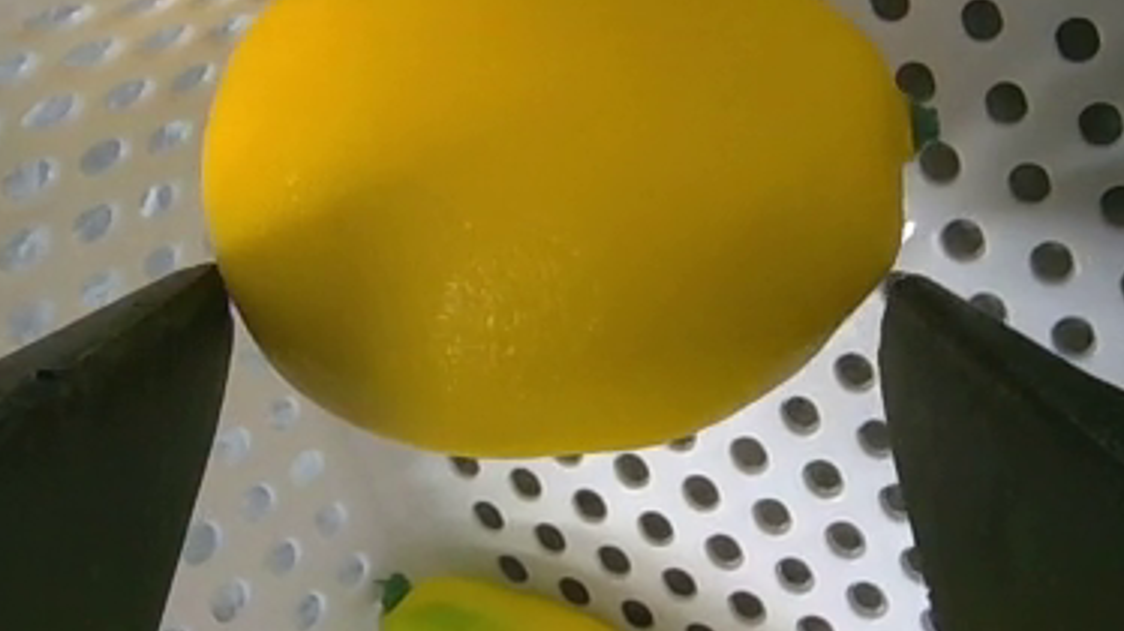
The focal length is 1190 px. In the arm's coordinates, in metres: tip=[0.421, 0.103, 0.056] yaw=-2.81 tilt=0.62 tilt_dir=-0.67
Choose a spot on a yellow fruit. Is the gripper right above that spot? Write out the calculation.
Yellow fruit: at (560, 178)
Going straight down, the gripper lands at: (545, 302)
Error right in the image ≈ 0.006 m
Error up in the image ≈ 0.021 m
Image right, in the arm's axes = (cos(yaw), sin(yaw)) = (cos(-2.81), sin(-2.81)) = (-0.946, -0.326)
Image up, in the arm's axes = (-sin(yaw), cos(yaw)) = (0.326, -0.946)
Move = error right · image right + error up · image up = 0.006 · (-0.946, -0.326) + 0.021 · (0.326, -0.946) = (0.001, -0.022) m
Goal = tip + move = (0.421, 0.103) + (0.001, -0.022) = (0.422, 0.081) m
Length of the move = √(0.001² + (-0.022)²) = 0.022 m
Lined up (within 0.02 m)? 0.022 ≥ 0.02, so no
